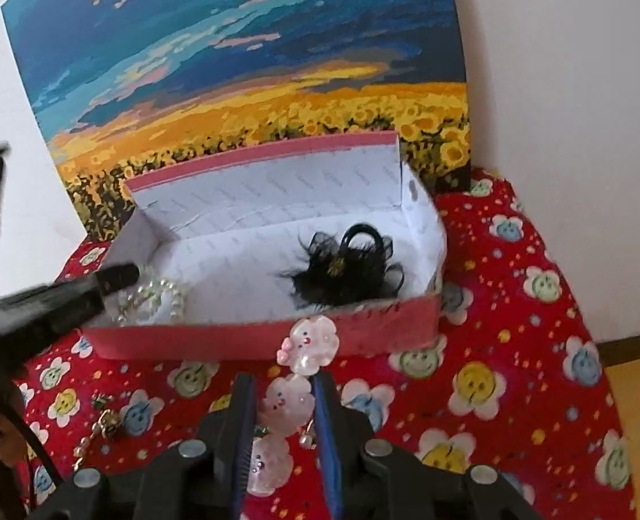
Question: How far does the sunflower painting seen at 246,40 sit from the smiley-flower cloth seen at 509,383, in millimeters? No need to be exact.
Answer: They're about 347 mm apart.

Question: checking depth order, the sunflower painting seen at 246,40 or the smiley-flower cloth seen at 509,383 nearer the camera?
Answer: Pretty sure it's the smiley-flower cloth.

Question: Depth estimate for the spot at pixel 346,286, please. Answer in millimeters. No need to be exact.
Answer: The camera is 227 mm from the spot at pixel 346,286.

Question: How much is the distance from the beads seen at 155,297 to the spot at pixel 335,284, in millimeters? No need to be exact.
Answer: Looks like 174 mm.

Question: Which one is more distant from the lens: the pink box seen at 257,340 or the spot at pixel 196,8?
Answer: The spot at pixel 196,8 is further away.

Question: How far back from the lens is the beads seen at 155,297, in millimeters? No need to be exact.
Answer: I'd say 295 mm.

